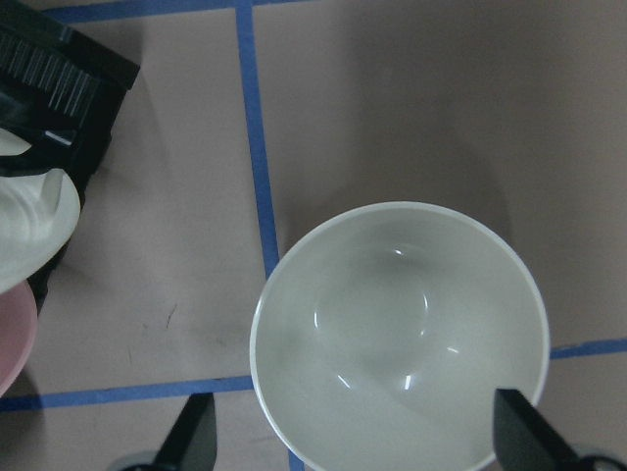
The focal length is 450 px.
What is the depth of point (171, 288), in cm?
29.3
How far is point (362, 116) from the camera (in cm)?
27.9
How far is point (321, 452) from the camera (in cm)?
24.8
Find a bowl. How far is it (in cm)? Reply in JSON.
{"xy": [402, 311], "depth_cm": 29.8}
